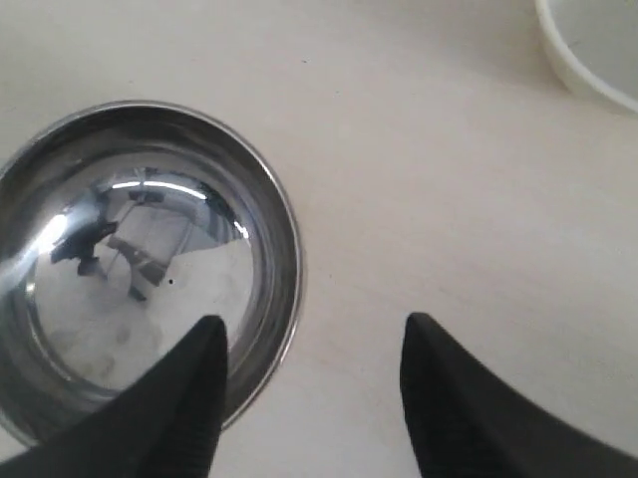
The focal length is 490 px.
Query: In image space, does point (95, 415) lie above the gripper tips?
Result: no
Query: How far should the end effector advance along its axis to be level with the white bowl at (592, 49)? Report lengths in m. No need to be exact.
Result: 0.15
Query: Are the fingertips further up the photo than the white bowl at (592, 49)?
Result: no
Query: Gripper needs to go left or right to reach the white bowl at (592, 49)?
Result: right
